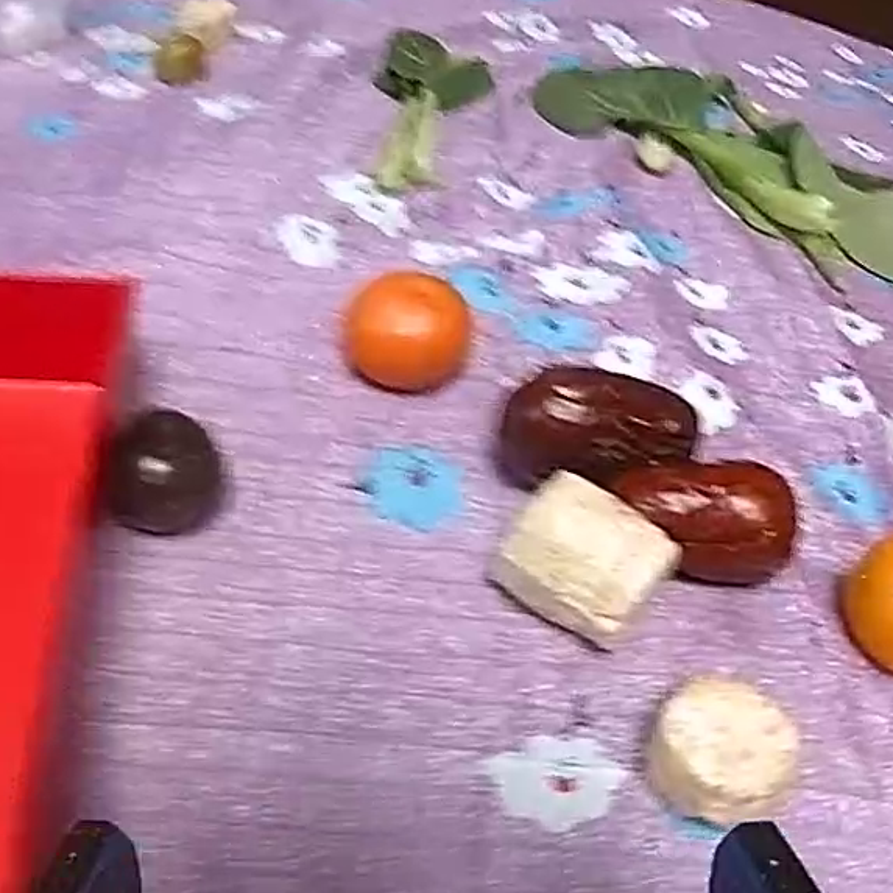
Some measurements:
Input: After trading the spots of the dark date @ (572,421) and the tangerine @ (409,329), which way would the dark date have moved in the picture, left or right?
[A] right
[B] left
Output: B
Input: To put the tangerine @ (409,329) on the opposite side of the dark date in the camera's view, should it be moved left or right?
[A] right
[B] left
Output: A
